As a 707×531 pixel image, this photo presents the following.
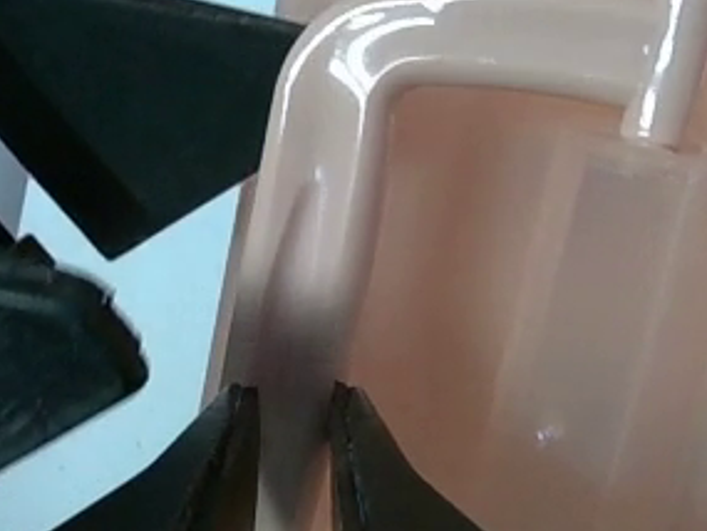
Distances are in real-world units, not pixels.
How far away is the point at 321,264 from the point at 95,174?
6.6cm

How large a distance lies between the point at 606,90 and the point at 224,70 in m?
0.066

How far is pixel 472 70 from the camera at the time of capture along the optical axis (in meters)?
0.138

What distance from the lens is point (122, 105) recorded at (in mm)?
177

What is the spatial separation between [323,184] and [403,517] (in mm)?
63

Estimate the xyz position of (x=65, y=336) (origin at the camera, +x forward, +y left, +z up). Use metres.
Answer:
(0.101, 0.030, -0.007)

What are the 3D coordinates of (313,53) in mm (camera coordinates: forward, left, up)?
(144, 6, 31)

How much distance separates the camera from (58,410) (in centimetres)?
10.7

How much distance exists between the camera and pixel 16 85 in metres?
0.183

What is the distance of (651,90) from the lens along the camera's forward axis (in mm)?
127

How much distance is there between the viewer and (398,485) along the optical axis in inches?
3.97

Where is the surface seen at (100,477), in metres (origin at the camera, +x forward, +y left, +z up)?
(0.683, 0.180, -0.151)

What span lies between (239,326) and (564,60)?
6.0 cm

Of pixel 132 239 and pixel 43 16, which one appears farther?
pixel 132 239

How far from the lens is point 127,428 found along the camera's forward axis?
0.654 metres

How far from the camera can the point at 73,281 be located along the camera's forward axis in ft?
0.337

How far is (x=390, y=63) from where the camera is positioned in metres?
0.140

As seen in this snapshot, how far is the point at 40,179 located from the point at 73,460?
565mm
